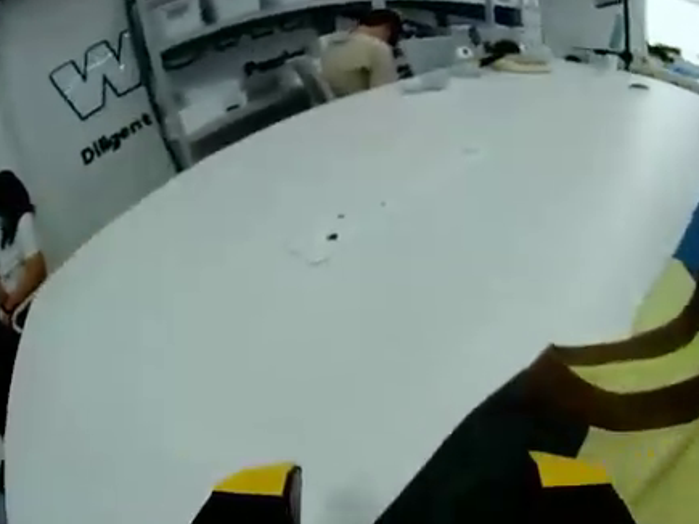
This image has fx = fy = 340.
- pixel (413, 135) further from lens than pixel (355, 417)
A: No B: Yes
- B
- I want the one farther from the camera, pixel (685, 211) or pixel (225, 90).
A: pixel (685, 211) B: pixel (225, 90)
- B
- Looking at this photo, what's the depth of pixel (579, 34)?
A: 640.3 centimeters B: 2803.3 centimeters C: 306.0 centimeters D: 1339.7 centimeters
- C
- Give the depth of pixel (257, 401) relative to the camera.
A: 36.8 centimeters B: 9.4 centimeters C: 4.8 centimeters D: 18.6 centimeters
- D
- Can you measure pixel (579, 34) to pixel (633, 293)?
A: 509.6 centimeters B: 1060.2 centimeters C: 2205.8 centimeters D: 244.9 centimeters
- A
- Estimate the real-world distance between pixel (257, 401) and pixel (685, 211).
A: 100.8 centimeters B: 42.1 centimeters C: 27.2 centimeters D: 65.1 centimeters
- B
